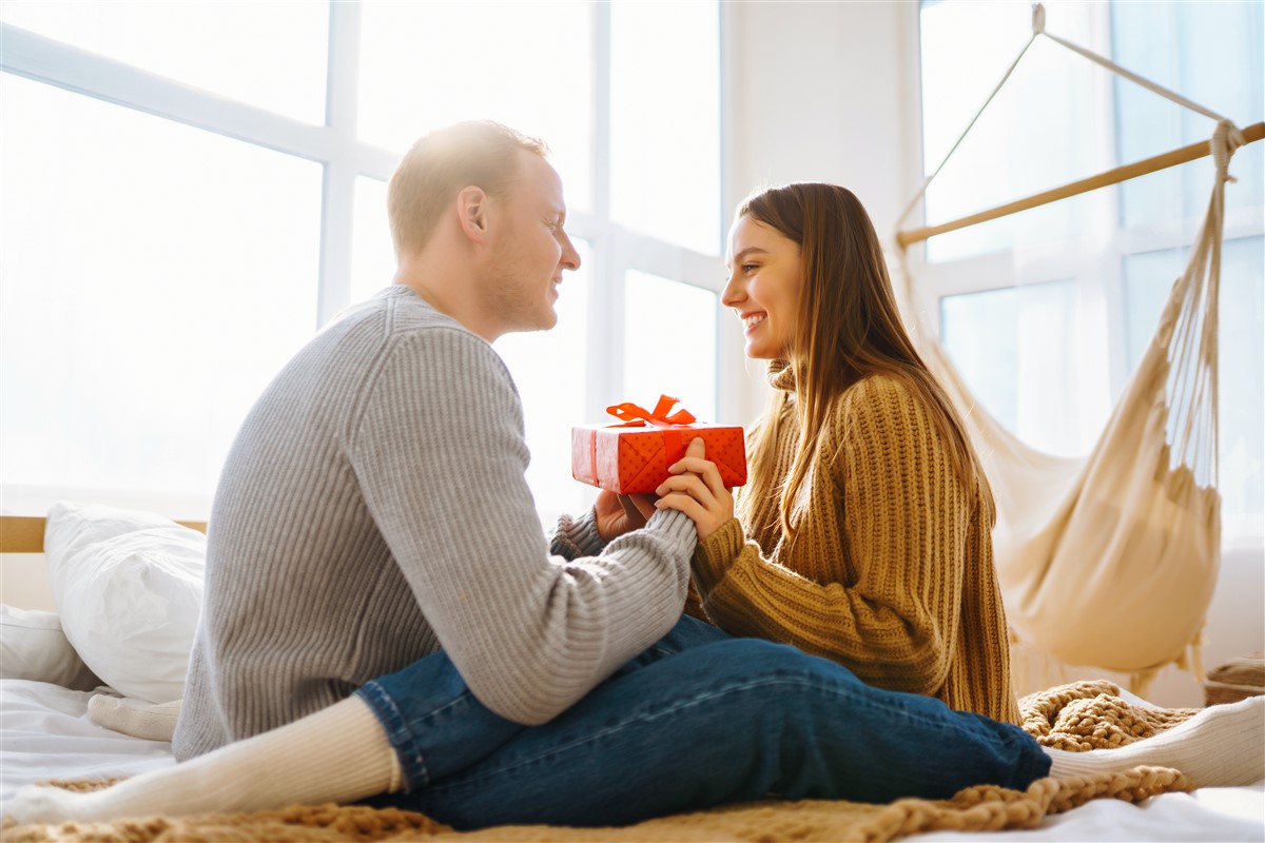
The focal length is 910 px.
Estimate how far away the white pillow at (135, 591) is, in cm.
124.5
